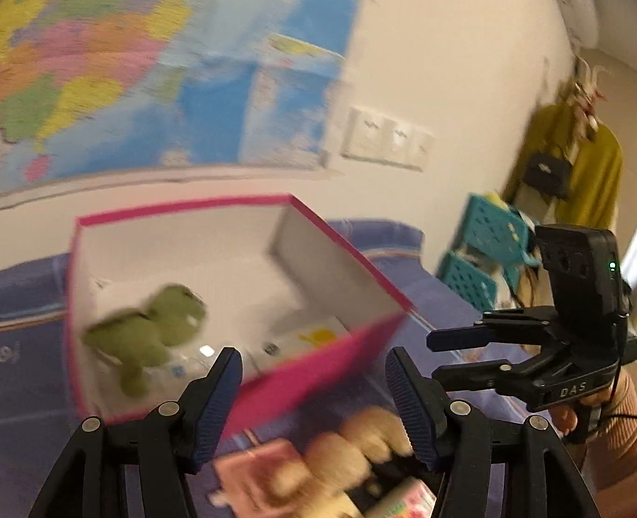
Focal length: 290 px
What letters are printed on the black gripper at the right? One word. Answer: DAS
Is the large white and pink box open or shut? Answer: The box is open.
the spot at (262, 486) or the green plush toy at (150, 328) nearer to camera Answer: the spot at (262, 486)
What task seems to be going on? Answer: Putting items into a box
